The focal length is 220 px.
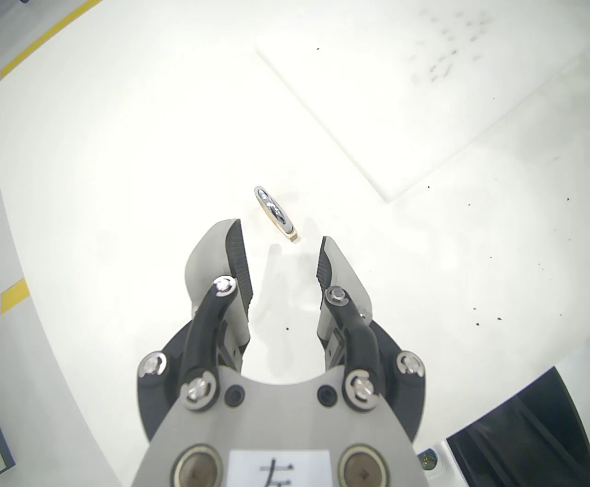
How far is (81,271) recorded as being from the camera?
0.690ft

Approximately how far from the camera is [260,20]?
0.684ft

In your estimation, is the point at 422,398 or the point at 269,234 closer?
the point at 422,398

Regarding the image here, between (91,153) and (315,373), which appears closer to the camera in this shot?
(315,373)

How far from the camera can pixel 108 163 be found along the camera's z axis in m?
0.213

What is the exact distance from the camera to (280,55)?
0.204m

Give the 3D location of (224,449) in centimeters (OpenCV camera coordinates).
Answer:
(-1.5, 4.8, 4.8)

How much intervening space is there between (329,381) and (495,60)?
311 millimetres

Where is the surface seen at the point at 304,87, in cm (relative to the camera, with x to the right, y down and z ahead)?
(1.6, -14.4, 20.0)

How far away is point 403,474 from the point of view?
0.044m

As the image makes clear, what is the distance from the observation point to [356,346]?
0.228ft

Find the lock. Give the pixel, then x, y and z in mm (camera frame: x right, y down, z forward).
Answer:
[275,214], at (-9, -23, 175)

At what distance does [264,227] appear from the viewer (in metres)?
0.197

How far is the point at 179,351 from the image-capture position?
0.245 feet

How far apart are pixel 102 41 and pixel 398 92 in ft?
1.080

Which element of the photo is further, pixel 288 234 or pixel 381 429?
pixel 288 234

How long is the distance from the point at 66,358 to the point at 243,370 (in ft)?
0.619

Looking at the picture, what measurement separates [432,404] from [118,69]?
1.480 ft
